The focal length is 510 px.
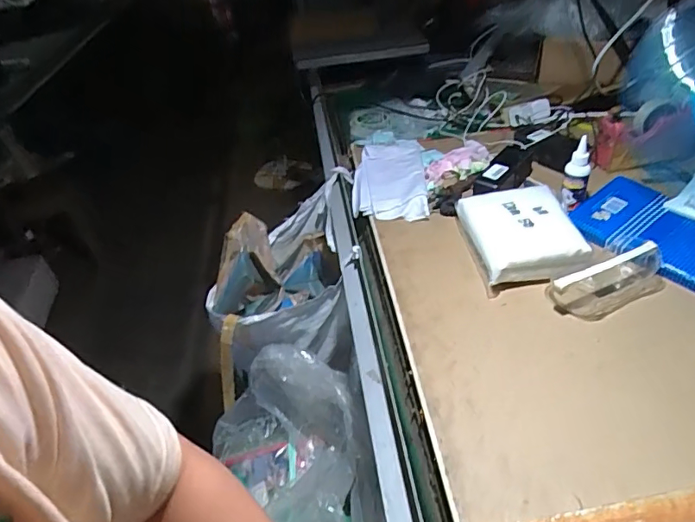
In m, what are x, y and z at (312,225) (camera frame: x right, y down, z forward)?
(-0.080, -0.082, 1.170)

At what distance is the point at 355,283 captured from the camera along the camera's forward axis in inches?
35.37

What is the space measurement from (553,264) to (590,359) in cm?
15.1

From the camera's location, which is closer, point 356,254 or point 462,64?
point 356,254

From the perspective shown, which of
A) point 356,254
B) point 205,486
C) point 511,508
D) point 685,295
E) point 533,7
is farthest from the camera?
point 533,7

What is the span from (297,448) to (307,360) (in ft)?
0.524

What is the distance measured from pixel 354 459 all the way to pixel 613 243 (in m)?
0.548

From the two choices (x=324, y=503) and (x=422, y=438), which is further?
(x=324, y=503)

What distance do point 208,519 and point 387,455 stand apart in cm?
30.2

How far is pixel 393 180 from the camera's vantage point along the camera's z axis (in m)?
1.067

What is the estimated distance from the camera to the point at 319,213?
1.144 m

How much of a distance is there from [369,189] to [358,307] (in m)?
0.338

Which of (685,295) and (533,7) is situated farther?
(533,7)

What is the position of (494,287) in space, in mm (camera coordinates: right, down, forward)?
(226, 41, 765)

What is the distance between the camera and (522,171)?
102.0cm

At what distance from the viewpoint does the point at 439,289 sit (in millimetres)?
776

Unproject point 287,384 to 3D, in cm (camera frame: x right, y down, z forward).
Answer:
(-10.3, 21.7, 90.0)

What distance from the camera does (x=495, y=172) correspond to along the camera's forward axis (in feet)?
3.172

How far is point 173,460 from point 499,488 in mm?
353

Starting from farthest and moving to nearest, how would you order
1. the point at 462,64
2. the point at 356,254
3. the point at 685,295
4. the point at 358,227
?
the point at 462,64 → the point at 358,227 → the point at 356,254 → the point at 685,295

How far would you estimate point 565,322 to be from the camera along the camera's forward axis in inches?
28.42

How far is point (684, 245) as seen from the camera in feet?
2.565

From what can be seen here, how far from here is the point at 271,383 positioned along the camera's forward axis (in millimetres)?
931
